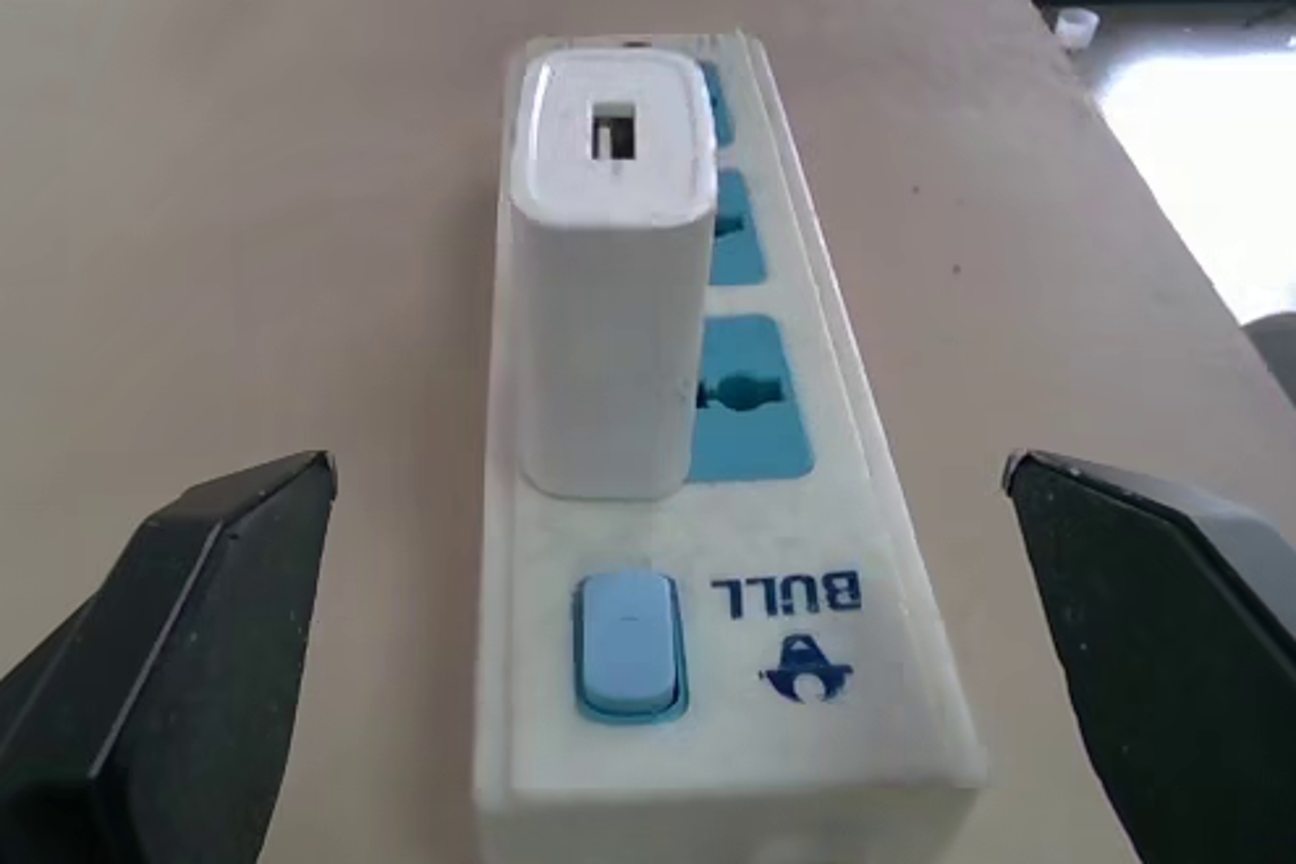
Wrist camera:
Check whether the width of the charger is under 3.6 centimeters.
yes
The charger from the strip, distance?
approx. 4.7 centimeters
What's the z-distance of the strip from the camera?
approx. 12.7 centimeters
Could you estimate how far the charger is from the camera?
approx. 11.1 centimeters
